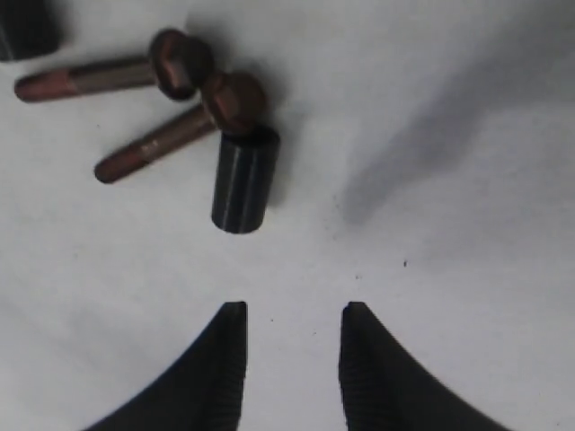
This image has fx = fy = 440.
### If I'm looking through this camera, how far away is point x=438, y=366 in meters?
around 0.168m

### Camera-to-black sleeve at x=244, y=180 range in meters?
around 0.130m

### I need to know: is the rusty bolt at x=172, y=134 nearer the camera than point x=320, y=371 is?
yes

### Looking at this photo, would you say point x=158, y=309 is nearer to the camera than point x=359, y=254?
no

